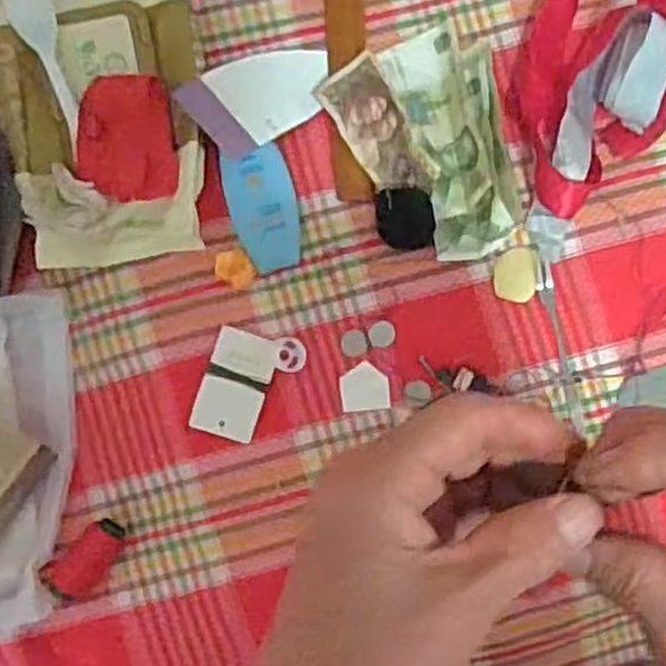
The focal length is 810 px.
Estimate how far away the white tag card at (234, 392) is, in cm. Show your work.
Opposite edges: (253, 333), (217, 437)
True span ≈ 7.4 cm
Span in the image = sqrt((253 - 217)^2 + (437 - 333)^2) = 110 px
Distance from the camera = focal length * true span / span in the image = 810 * 7.4 / 110 = 54.5 cm
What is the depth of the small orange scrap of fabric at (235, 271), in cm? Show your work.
Opposite edges: (213, 270), (256, 271)
True span ≈ 2.8 cm
Span in the image = sqrt((256 - 213)^2 + (271 - 270)^2) = 43 px
Distance from the camera = focal length * true span / span in the image = 810 * 2.8 / 43 = 52.7 cm
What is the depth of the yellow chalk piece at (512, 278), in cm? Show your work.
Opposite edges: (516, 245), (516, 304)
True span ≈ 4.0 cm
Span in the image = 304 - 245 = 59 px
Distance from the camera = focal length * true span / span in the image = 810 * 4.0 / 59 = 54.9 cm
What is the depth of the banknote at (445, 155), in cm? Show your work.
Opposite edges: (427, 29), (496, 253)
True span ≈ 15.7 cm
Span in the image = sqrt((496 - 427)^2 + (253 - 29)^2) = 234 px
Distance from the camera = focal length * true span / span in the image = 810 * 15.7 / 234 = 54.3 cm
